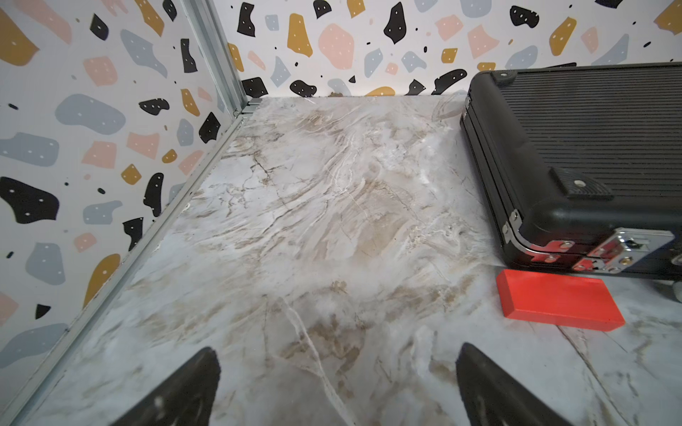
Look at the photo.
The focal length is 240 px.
please estimate depth for the red block at <557, 302>
A: 15 cm
B: 27 cm
C: 9 cm
A
camera to the spot at pixel <577, 405> distance pls
A: 6 cm
B: 13 cm
B
The spot at pixel <150, 213> — depth?
A: 32 cm
B: 59 cm
A
does the spot at pixel <503, 237> sit further than 8 cm away from the lens
A: No
B: Yes
B
What is the distance between the camera and the spot at pixel <377, 365>?
A: 9 cm
B: 15 cm
B
